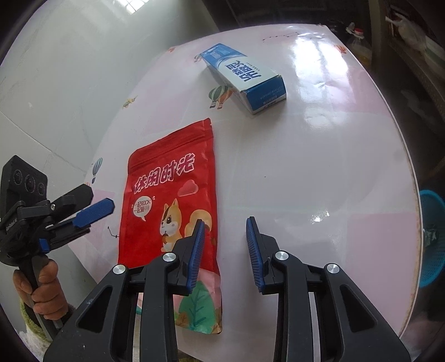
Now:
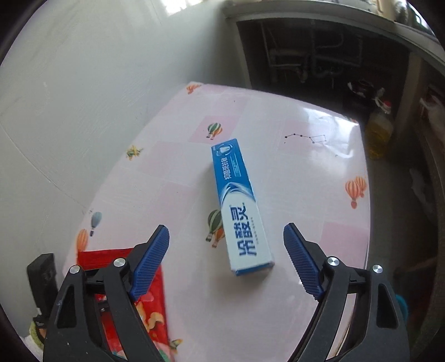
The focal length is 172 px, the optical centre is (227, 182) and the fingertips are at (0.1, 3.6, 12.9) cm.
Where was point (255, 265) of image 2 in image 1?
[263, 82]
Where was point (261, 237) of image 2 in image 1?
[261, 67]
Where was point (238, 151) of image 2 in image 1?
[223, 45]
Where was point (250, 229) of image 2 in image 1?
[248, 67]
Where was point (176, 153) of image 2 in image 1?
[169, 80]
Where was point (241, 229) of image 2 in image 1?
[240, 70]
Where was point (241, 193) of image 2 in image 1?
[232, 57]
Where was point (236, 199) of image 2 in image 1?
[229, 61]
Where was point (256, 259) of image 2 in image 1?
[262, 78]
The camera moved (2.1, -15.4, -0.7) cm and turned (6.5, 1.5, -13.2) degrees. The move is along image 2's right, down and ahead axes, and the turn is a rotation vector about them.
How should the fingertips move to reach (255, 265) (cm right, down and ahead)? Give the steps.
Match in image 1: (263, 82)
Lens distortion: too large to triangulate
Estimated depth ≈ 15.8 cm
Right of the camera ≈ 2.8 cm
Down from the camera ≈ 8.4 cm
Offset = (right, down, depth) - fingertips = (2.8, 8.4, 15.8) - (0.1, 3.6, 12.9) = (2.7, 4.8, 2.9) cm
Between the fingers? no
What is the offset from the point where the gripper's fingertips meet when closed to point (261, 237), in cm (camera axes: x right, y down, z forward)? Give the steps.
Match in image 1: (261, 67)
Lens distortion: too large to triangulate
Estimated depth ≈ 17.5 cm
Right of the camera ≈ 3.6 cm
Down from the camera ≈ 5.8 cm
Offset = (right, down, depth) - fingertips = (3.6, 5.8, 17.5) - (0.1, 3.6, 12.9) = (3.5, 2.2, 4.6) cm
Between the fingers? no
